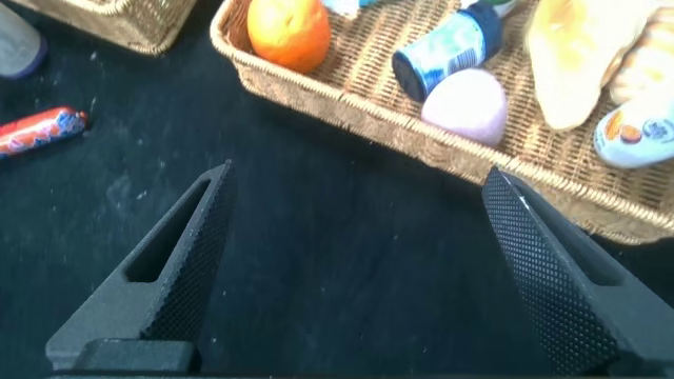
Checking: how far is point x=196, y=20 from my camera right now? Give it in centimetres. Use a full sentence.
The z-distance from the camera to point x=196, y=20 is 37.5 cm.
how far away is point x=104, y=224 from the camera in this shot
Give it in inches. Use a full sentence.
Measured from the camera, point x=104, y=224 is 13.1 in away.
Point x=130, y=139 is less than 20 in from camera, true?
yes
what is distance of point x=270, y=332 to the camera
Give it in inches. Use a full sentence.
The camera sees point x=270, y=332 at a depth of 11.5 in.
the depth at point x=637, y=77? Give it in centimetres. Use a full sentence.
Point x=637, y=77 sits 26.0 cm from the camera.
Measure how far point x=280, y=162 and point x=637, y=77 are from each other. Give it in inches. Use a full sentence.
The vector from point x=280, y=162 to point x=637, y=77 has a length of 11.7 in.
